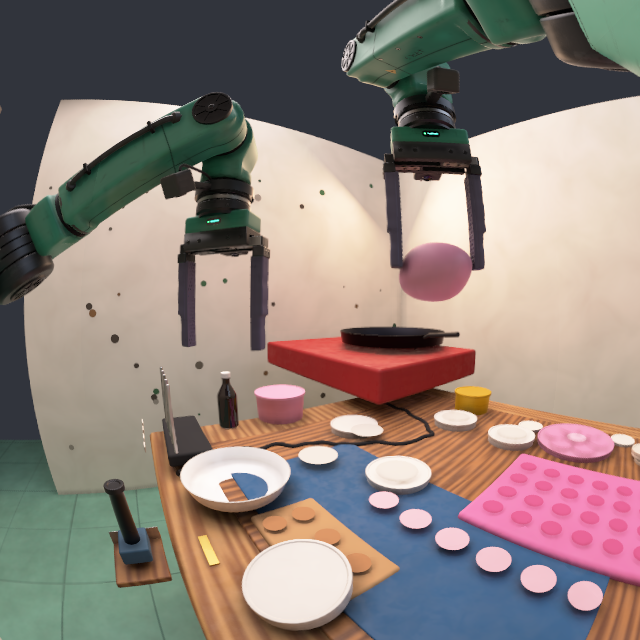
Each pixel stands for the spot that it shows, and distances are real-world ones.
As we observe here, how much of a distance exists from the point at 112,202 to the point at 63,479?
2.000 metres

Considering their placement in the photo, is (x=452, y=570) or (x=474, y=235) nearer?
(x=474, y=235)

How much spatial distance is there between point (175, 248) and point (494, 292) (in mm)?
2125

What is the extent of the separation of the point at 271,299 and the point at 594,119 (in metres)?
2.551

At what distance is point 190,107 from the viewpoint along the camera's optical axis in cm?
23.0

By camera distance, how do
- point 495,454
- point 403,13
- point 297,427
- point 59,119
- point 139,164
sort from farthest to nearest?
point 59,119
point 297,427
point 495,454
point 139,164
point 403,13

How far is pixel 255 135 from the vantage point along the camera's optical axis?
6.064ft

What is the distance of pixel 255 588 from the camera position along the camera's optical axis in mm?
293

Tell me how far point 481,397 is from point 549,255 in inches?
49.76

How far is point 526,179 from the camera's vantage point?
1.605 meters

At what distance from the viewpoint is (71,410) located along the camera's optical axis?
1292mm

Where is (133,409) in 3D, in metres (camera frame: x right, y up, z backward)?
(-1.099, -0.527, -1.511)

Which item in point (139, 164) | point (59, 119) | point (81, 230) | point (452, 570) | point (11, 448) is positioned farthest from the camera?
point (11, 448)

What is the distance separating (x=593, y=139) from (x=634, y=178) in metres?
0.372

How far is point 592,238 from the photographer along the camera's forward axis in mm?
1277

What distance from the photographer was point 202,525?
17.96 inches

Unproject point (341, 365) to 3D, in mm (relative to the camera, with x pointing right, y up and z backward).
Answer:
(84, -178, -1183)

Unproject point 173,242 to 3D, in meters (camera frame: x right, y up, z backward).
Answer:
(-0.865, 0.458, -1.619)

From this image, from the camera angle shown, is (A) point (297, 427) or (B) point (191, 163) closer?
(B) point (191, 163)

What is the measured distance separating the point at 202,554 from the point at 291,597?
0.632 feet

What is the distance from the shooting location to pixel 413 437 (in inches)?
33.80

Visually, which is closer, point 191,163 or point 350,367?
point 191,163

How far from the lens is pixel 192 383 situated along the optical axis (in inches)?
67.60
